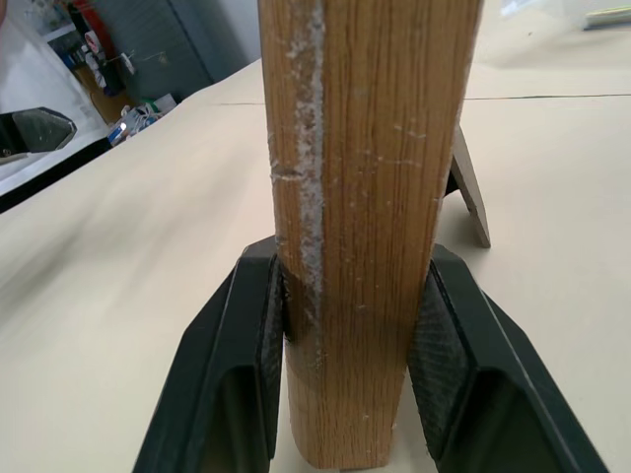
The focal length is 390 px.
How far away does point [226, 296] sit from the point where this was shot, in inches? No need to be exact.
3 inches
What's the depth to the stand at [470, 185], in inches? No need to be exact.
5 inches
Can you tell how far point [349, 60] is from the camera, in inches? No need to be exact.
2 inches
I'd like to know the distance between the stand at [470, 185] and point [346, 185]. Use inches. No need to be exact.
3 inches
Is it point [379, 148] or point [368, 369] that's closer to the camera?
point [379, 148]
